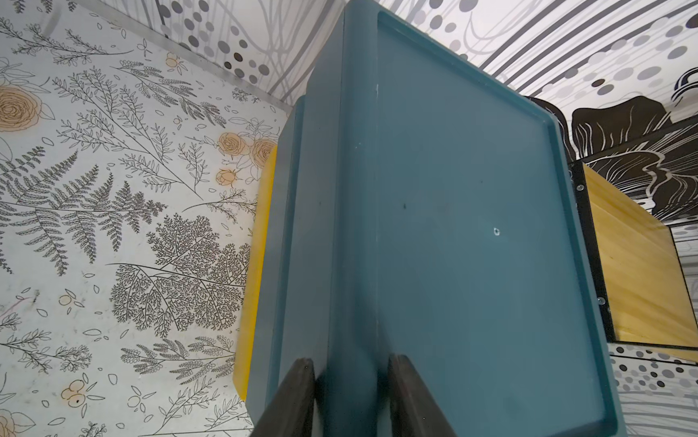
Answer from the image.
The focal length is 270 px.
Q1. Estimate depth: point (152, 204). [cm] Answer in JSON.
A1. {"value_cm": 26.0}

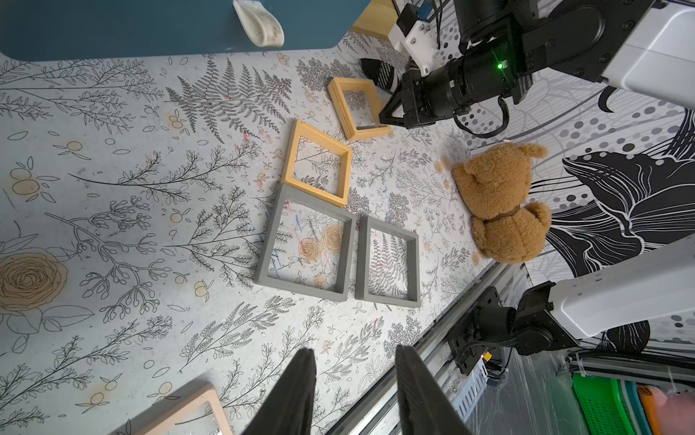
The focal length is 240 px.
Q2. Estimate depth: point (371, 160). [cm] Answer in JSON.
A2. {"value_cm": 42.0}

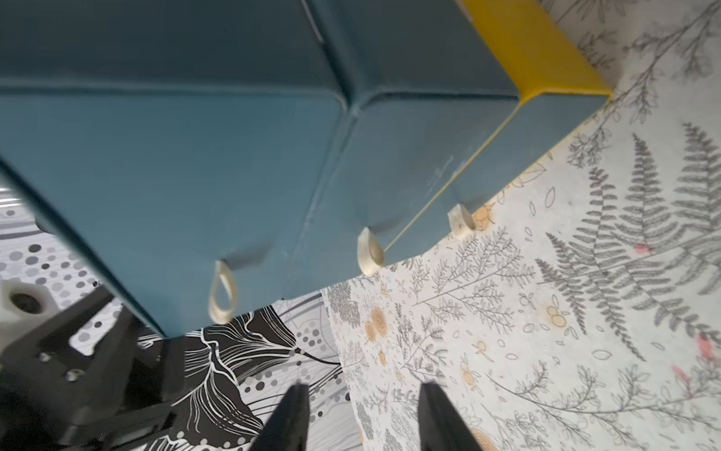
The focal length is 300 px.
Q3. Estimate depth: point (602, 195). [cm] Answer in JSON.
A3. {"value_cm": 16.4}

